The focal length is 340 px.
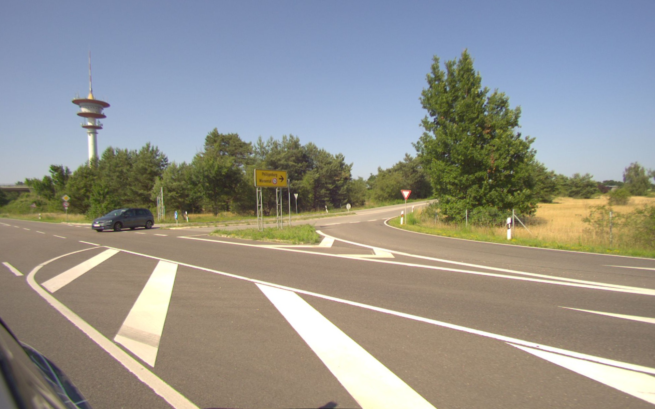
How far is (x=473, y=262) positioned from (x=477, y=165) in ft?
41.8

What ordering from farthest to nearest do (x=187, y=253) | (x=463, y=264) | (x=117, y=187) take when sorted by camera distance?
1. (x=117, y=187)
2. (x=187, y=253)
3. (x=463, y=264)

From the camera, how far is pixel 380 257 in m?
10.00

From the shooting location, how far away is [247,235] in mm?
16255

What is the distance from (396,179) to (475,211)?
149 ft

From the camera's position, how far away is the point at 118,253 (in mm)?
11572

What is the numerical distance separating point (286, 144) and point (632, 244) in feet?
156

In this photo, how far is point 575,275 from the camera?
7141 millimetres

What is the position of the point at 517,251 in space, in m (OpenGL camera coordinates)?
(6.41, -1.55, -11.22)

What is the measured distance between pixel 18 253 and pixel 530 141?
2462 cm

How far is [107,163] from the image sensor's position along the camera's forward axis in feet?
205

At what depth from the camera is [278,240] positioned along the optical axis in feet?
46.9

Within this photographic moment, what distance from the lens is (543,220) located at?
2435 centimetres

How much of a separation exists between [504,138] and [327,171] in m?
39.8

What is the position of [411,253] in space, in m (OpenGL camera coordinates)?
(2.82, -1.55, -10.79)

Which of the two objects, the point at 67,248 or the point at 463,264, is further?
the point at 67,248

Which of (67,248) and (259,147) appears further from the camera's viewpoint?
(259,147)

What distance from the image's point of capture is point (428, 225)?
22.7 m

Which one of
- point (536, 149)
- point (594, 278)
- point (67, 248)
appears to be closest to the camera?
point (594, 278)

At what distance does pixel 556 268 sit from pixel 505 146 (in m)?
12.7

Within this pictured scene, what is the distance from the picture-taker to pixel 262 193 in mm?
43180

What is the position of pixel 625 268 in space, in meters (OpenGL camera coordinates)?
(6.93, -1.45, -7.78)

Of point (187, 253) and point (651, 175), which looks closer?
point (187, 253)
